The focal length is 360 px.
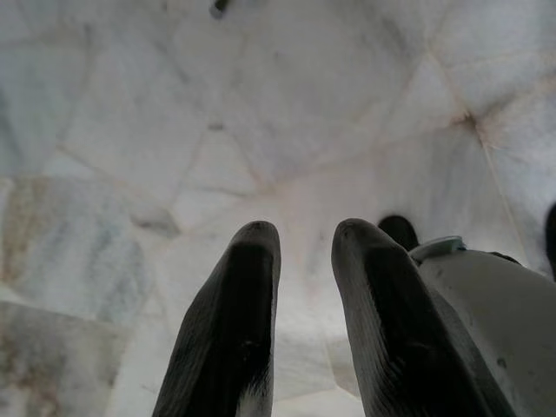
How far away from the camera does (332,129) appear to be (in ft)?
2.171

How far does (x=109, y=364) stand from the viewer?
839mm

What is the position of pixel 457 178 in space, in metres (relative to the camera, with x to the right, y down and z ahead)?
(0.309, -0.052, 0.611)

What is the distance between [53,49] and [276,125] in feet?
2.050

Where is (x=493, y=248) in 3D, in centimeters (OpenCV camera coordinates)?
(36.6, 7.0, 60.0)

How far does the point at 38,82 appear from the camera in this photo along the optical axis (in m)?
0.873

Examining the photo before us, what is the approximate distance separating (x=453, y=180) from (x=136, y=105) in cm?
69.0

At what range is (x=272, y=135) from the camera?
0.693 m

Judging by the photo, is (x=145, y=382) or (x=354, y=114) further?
(x=145, y=382)

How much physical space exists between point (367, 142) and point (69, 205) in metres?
0.716

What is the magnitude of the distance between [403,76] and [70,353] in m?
0.979

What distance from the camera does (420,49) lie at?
2.036 ft

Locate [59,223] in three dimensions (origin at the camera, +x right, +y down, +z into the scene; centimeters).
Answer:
(-54.4, 3.9, 86.2)

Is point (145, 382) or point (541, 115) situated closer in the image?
point (541, 115)

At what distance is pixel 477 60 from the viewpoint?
60.1cm

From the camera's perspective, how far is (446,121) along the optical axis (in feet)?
2.014

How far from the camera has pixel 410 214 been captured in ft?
2.067

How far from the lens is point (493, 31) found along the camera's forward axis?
1.948 feet

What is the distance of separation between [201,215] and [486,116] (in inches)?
22.26

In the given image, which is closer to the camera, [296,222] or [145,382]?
[296,222]

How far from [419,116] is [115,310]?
2.553ft
